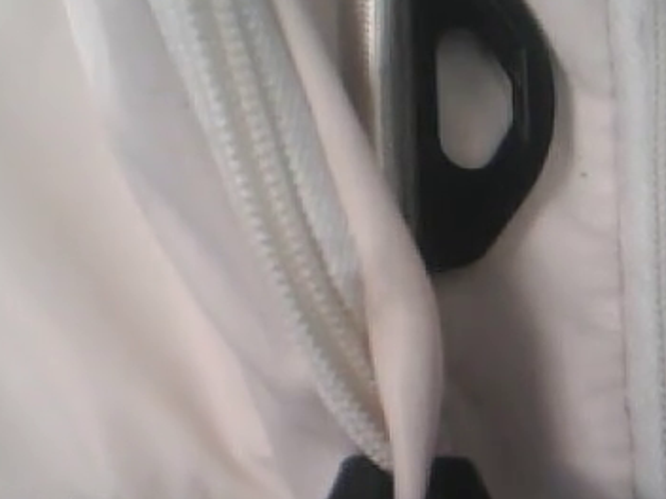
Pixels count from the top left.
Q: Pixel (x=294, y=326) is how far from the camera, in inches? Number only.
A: 4.6
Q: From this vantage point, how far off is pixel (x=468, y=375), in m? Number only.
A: 0.142
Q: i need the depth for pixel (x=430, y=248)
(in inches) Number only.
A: 5.5
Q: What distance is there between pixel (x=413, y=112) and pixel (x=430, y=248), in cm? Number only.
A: 2.0
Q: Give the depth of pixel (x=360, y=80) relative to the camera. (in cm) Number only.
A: 13.3
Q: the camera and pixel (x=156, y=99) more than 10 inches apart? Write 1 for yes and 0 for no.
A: 0
